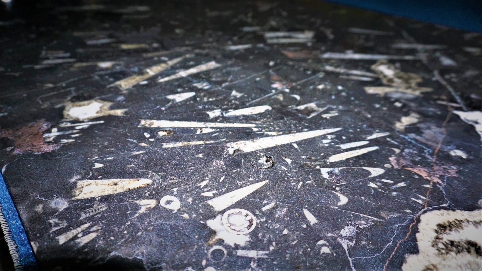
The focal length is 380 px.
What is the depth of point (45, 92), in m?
0.44
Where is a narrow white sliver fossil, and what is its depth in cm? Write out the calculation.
Position in the image: (276, 140)
Edge pixels: (228, 149), (340, 129)
Size in pixels = sqrt((340 - 228)^2 + (149 - 129)^2) = 114 px
Real size: about 11.6 cm
Depth = focal length * real size / size in pixels = 380 * 11.6 / 114 = 38.7 cm
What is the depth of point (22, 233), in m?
0.30
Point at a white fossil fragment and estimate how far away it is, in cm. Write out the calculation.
Position in the image: (190, 124)
Edge pixels: (140, 123), (255, 125)
Size in pixels = sqrt((255 - 140)^2 + (125 - 123)^2) = 115 px
Real size: about 12.2 cm
Depth = focal length * real size / size in pixels = 380 * 12.2 / 115 = 40.3 cm
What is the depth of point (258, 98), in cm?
45.2
